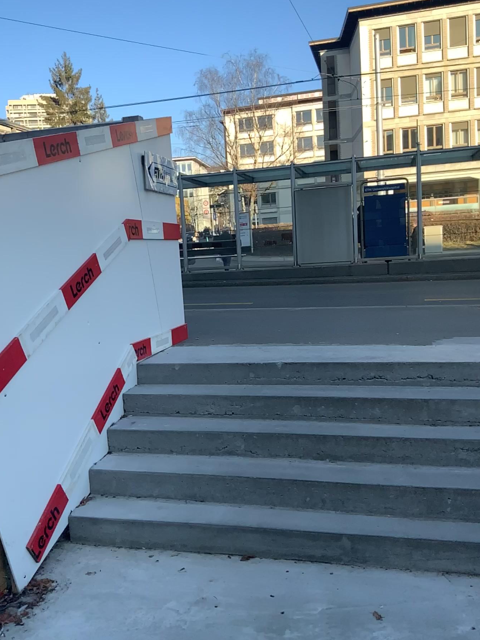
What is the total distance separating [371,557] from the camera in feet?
9.55

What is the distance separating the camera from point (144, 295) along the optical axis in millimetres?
4801

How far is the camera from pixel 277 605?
263 cm

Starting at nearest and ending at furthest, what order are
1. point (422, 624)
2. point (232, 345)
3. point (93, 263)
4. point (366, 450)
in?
point (422, 624), point (366, 450), point (93, 263), point (232, 345)

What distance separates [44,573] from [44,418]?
0.80 metres

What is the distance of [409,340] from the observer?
4305 mm

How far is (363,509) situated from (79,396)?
6.04 ft

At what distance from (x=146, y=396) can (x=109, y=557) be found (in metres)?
1.19

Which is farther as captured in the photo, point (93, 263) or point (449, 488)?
point (93, 263)

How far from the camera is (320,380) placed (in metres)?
3.99

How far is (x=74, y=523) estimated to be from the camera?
3.34 m

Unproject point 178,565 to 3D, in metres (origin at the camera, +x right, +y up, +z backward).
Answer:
(-0.32, -1.28, -2.99)

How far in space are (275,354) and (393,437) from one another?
117 centimetres

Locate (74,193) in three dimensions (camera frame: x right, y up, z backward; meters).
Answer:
(-1.05, 0.80, -3.59)

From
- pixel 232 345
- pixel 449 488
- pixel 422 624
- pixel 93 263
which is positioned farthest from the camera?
pixel 232 345

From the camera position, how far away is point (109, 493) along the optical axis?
348 cm

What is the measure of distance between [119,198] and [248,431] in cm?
203

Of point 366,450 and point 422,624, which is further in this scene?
point 366,450

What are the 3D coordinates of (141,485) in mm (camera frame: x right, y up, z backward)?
(-603, -1009, -3495)

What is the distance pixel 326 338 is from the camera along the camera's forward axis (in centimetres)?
465

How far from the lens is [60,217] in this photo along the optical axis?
343cm

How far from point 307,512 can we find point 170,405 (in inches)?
49.8
